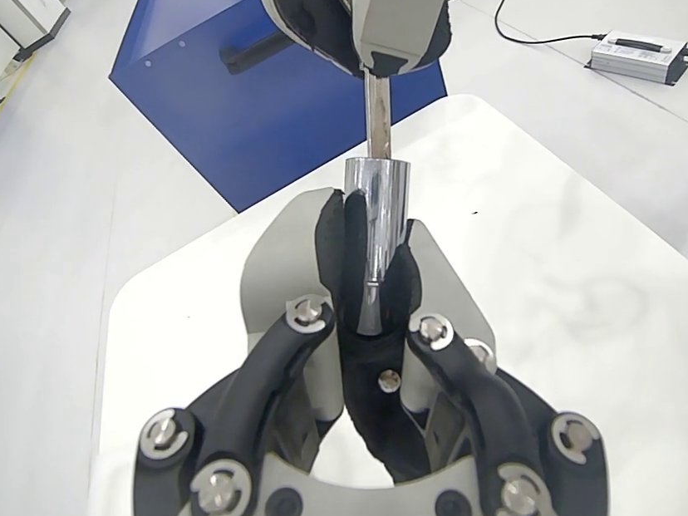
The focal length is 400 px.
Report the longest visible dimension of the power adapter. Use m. Maybe 0.28 m.
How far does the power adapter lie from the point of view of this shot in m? Roughly 1.21 m.
